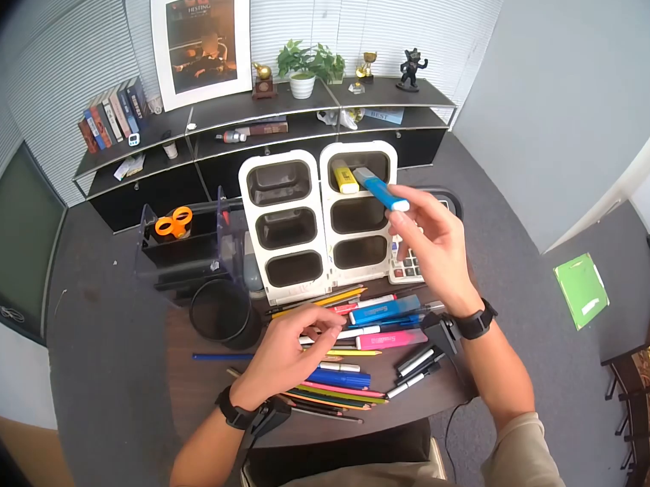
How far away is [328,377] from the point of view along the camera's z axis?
35.8 cm

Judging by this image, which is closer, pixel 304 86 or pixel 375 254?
pixel 375 254

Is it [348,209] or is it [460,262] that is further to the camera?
[348,209]

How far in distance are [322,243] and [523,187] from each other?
1732 mm

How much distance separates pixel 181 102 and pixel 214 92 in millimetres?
187

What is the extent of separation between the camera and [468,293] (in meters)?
0.280

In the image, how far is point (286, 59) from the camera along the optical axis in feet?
3.219

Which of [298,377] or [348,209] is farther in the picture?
[348,209]

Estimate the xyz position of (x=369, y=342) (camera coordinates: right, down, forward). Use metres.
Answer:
(0.067, 0.153, 0.385)

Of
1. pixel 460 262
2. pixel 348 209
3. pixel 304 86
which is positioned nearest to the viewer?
pixel 460 262

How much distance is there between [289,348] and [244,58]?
4.409ft

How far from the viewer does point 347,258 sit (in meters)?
0.419

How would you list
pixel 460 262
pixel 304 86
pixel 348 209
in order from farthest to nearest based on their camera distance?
pixel 304 86
pixel 348 209
pixel 460 262

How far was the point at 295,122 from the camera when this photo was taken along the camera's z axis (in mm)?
1249

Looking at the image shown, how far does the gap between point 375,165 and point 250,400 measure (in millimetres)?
394

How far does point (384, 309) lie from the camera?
412 millimetres

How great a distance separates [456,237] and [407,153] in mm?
1327

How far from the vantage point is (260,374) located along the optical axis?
0.921 feet

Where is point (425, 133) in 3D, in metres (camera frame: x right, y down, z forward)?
(0.595, -0.661, 1.406)

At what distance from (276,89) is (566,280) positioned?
7.078 feet

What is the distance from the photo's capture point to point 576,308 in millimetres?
1116

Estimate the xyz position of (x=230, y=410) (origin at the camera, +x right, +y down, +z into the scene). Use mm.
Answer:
(-120, 202, 260)

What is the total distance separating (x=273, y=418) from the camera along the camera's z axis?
0.285m
